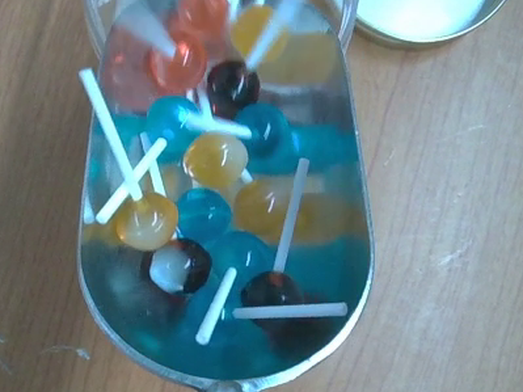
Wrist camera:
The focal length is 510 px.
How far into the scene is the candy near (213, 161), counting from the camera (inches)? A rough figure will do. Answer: 5 inches.
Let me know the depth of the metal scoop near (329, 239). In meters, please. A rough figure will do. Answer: 0.11 meters.
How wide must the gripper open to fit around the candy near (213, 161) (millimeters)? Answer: 13 millimeters.
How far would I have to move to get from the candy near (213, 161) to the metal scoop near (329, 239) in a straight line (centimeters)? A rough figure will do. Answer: 3 centimeters.
